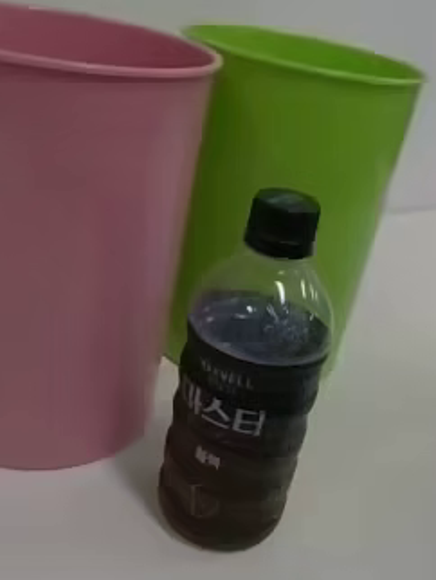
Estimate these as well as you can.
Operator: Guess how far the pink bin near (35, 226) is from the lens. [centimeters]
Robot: roughly 32.3 centimeters
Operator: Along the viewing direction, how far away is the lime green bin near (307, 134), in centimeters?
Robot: roughly 41.6 centimeters
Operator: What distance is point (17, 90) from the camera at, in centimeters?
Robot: roughly 29.3 centimeters
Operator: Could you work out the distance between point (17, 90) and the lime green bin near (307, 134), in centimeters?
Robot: roughly 18.2 centimeters
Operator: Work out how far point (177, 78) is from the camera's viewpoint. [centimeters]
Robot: roughly 31.7 centimeters
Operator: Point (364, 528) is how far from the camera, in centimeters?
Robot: roughly 39.0 centimeters
